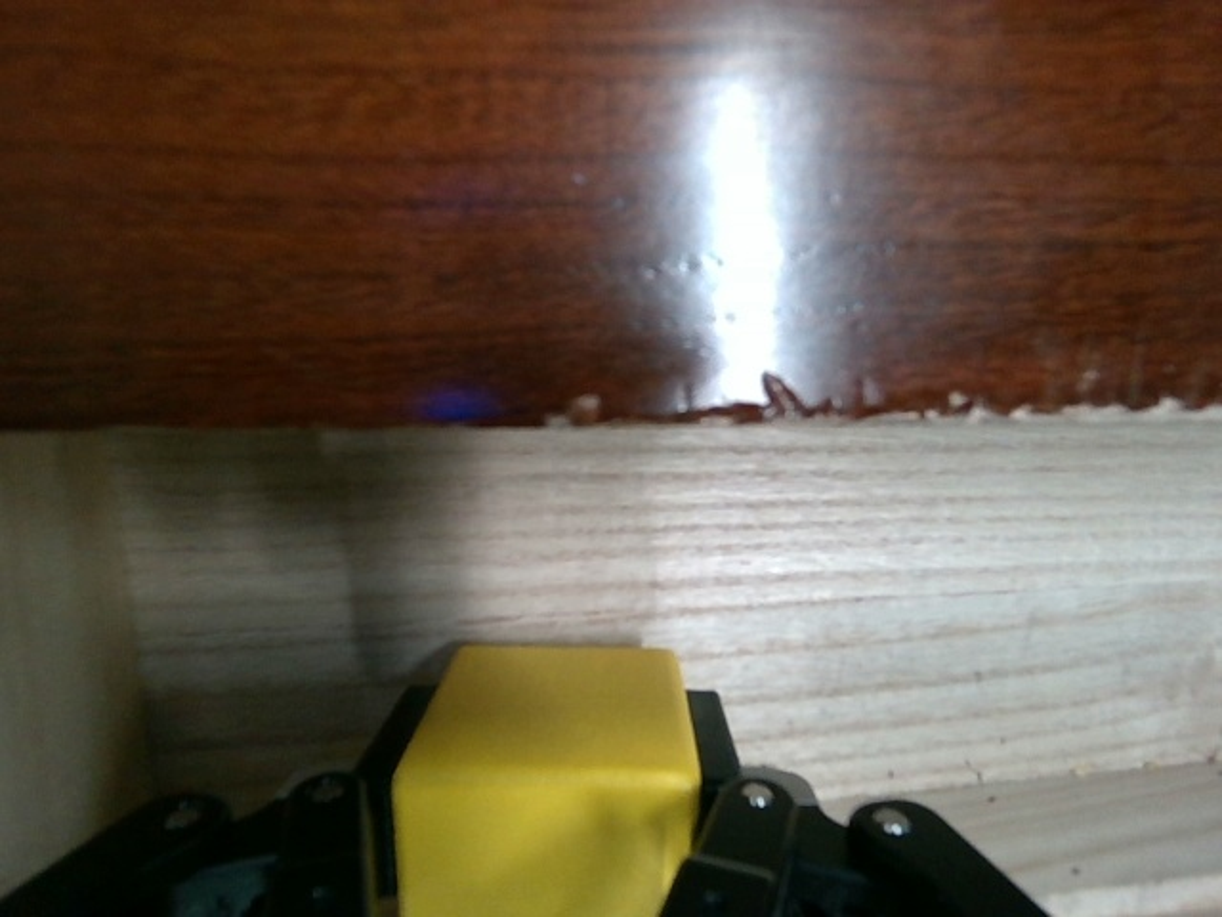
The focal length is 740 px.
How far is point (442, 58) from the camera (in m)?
0.074
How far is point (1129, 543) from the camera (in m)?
0.195
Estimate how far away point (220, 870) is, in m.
0.104
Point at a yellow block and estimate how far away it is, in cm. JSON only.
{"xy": [548, 772], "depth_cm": 11.9}
